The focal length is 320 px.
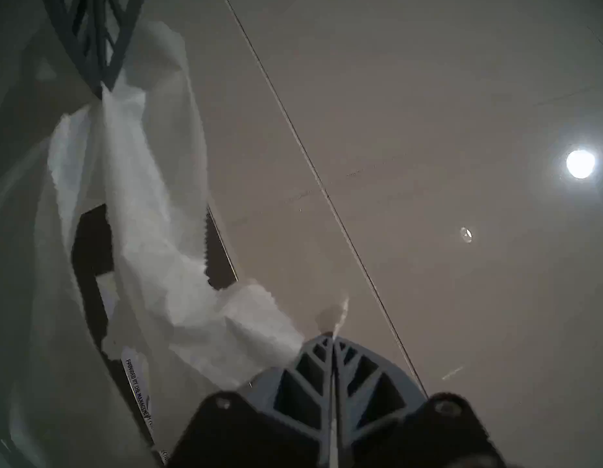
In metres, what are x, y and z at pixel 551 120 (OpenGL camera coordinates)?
(0.336, 0.161, -0.371)

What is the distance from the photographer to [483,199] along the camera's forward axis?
0.340 meters

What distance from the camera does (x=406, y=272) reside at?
319 millimetres

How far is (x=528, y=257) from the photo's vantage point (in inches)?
12.61

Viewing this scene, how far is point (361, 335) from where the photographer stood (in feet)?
0.991

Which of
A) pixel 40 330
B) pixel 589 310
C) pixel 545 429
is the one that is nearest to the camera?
pixel 545 429

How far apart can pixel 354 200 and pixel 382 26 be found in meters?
0.263

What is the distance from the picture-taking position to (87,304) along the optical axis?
1.062 ft

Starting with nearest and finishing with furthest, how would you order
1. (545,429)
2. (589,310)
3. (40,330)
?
(545,429) → (589,310) → (40,330)

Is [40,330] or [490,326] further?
[40,330]

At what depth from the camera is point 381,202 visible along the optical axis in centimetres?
34.1

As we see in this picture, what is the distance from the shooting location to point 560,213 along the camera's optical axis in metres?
0.334

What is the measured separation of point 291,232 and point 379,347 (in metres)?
0.149

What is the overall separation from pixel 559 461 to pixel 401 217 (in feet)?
1.070

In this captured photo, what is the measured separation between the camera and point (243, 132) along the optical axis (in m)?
0.367

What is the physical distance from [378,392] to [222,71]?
412 millimetres

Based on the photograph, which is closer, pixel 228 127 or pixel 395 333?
pixel 395 333

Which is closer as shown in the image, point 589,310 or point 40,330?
point 589,310

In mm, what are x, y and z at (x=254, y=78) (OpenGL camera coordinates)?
(-59, 189, -387)

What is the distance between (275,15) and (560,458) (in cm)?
64.7

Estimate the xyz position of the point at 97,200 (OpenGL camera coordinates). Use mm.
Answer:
(-224, 38, -342)

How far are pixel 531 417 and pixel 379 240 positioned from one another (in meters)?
0.252

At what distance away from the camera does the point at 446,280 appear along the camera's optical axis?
31.6 centimetres
